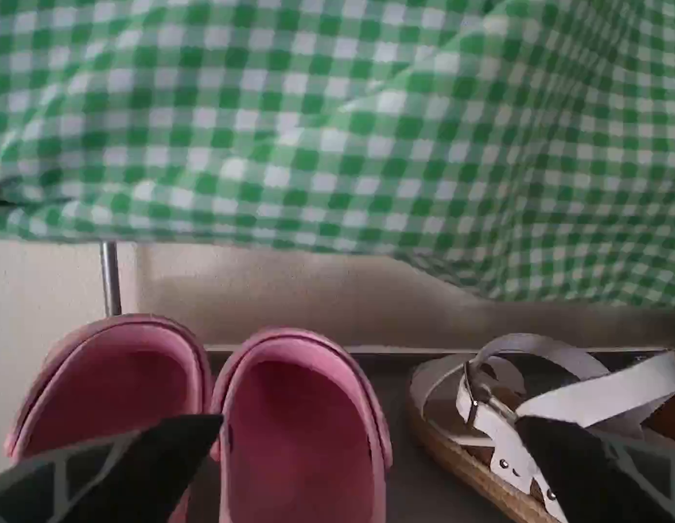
Assess if the pink clogs at (297, 487) is at a larger distance from the camera than point (59, 278). Return a boolean.
False
depth from camera for point (602, 202)
Give it in m.
Roughly 0.098 m from the viewpoint.
need distance point (97, 216) to the pink clogs at (297, 487)
Give it in m.
My estimate is 0.198 m.
What's the camera's distance to point (428, 181), in m?
About 0.074 m.
how far away is point (583, 388) from the camera in this shot
Give it in m.
0.181 m, roughly.
